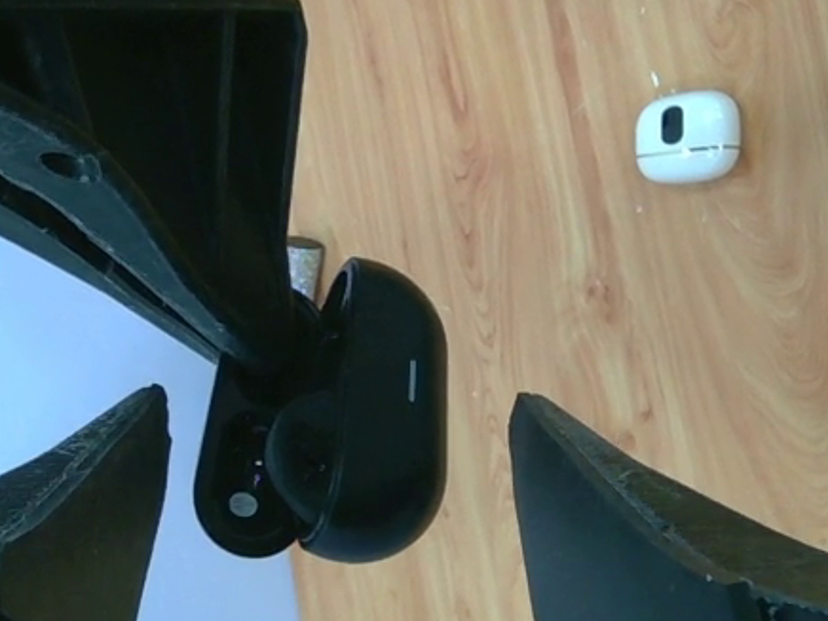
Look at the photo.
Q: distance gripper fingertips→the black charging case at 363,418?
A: ~0.008 m
